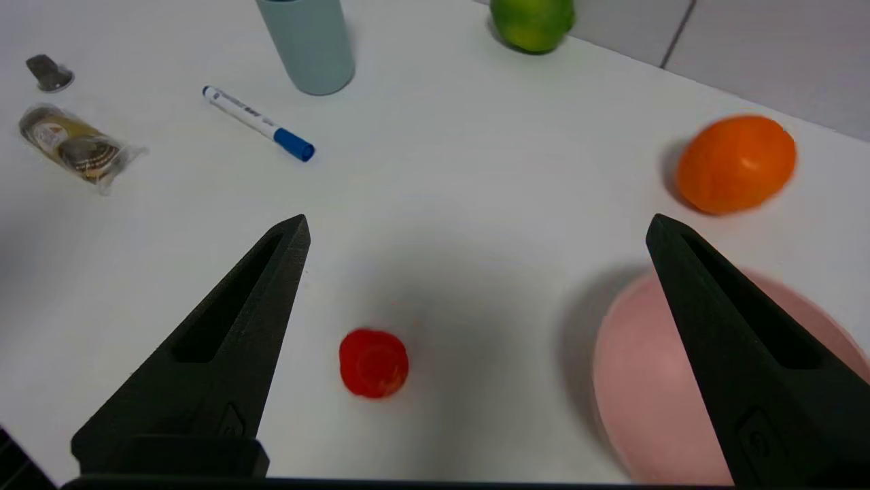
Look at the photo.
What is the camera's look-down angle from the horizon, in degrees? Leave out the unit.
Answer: 61
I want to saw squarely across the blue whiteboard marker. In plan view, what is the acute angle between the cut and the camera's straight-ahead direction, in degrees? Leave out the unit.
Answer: 36
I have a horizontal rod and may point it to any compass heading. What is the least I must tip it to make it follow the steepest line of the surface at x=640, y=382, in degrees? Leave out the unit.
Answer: 11
